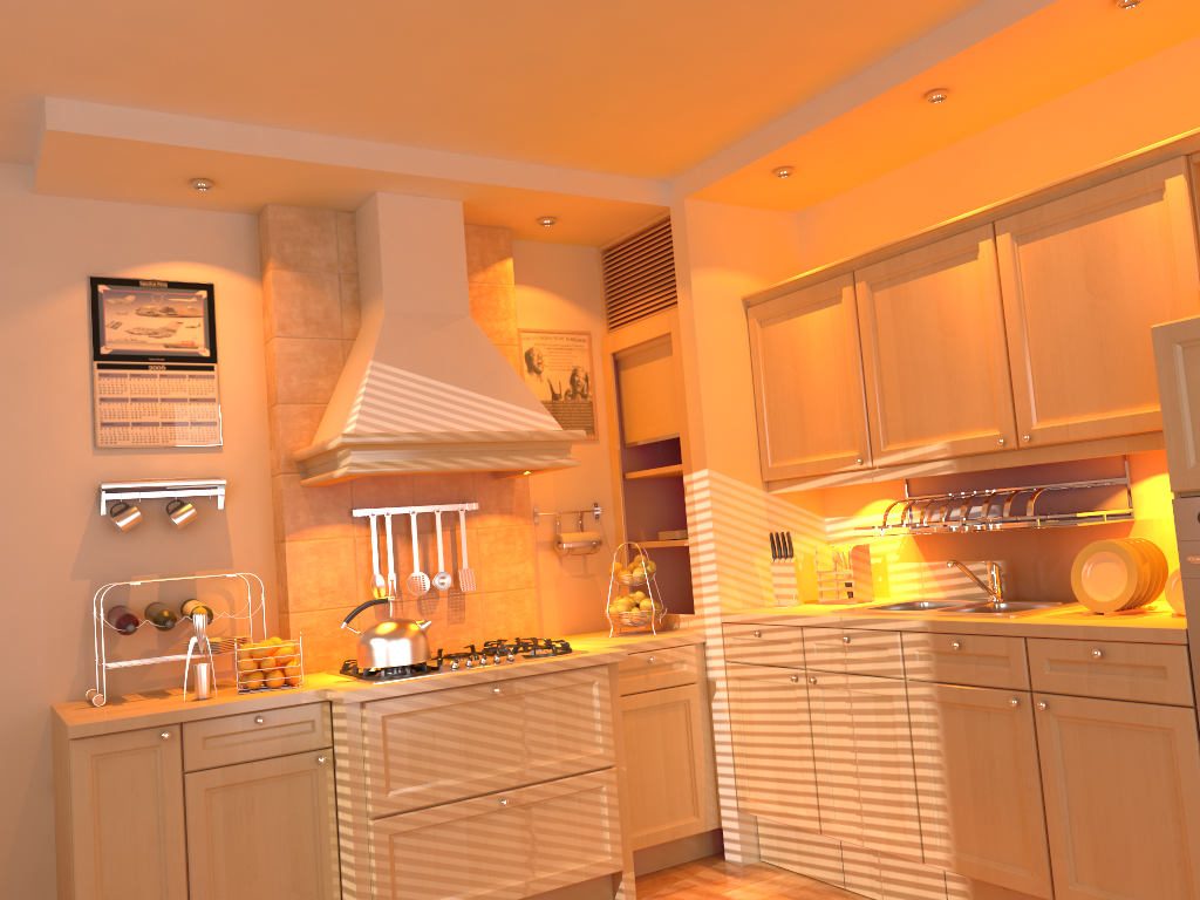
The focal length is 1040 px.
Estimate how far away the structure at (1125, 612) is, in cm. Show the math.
Endpoints: (1083, 615), (1159, 608)
Actual size ≈ 21.7 cm
Size in pixels = √((1159 - 1083)² + (615 - 608)²) = 76 px
Distance from the camera = focal length · actual size / size in pixels = 1040 · 21.7 / 76 = 296.9 cm
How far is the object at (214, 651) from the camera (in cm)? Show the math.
Endpoints: (192, 653), (236, 649)
Actual size ≈ 15.1 cm
Size in pixels = √((236 - 192)² + (653 - 649)²) = 44 px
Distance from the camera = focal length · actual size / size in pixels = 1040 · 15.1 / 44 = 356.9 cm
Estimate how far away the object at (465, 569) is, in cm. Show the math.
Endpoints: (459, 511), (468, 592)
Actual size ≈ 31.9 cm
Size in pixels = √((468 - 459)² + (592 - 511)²) = 81 px
Distance from the camera = focal length · actual size / size in pixels = 1040 · 31.9 / 81 = 409.6 cm
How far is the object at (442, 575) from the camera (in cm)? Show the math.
Endpoints: (441, 510), (440, 590)
Actual size ≈ 30.7 cm
Size in pixels = √((441 - 440)² + (590 - 510)²) = 80 px
Distance from the camera = focal length · actual size / size in pixels = 1040 · 30.7 / 80 = 399.1 cm
